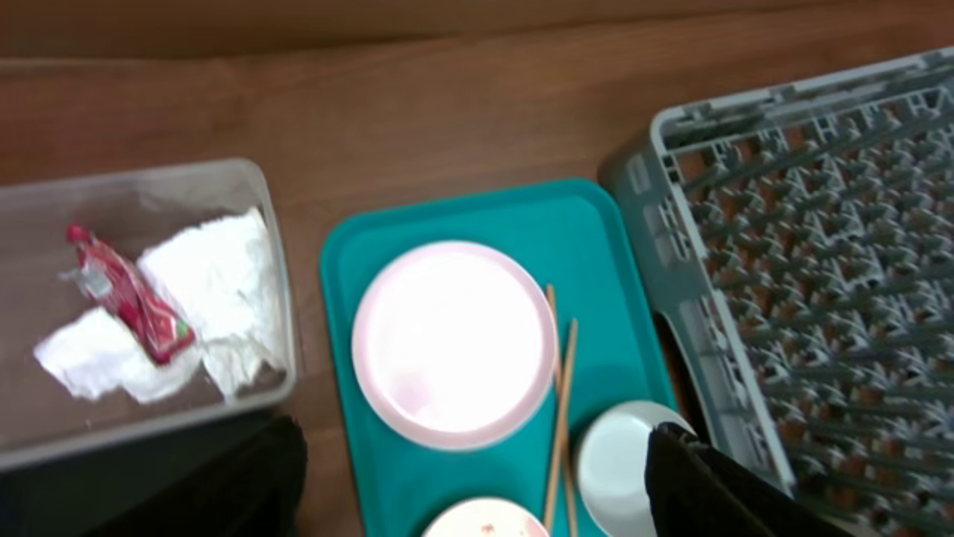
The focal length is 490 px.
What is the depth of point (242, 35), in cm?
46.1
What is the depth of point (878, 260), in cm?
53.7
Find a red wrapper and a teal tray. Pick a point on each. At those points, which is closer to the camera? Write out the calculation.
Red wrapper: pixel (111, 281), depth ≈ 39.8 cm
Teal tray: pixel (552, 223), depth ≈ 50.0 cm
Depths: 39.8 < 50.0
Closer: red wrapper
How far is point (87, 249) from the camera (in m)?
0.398
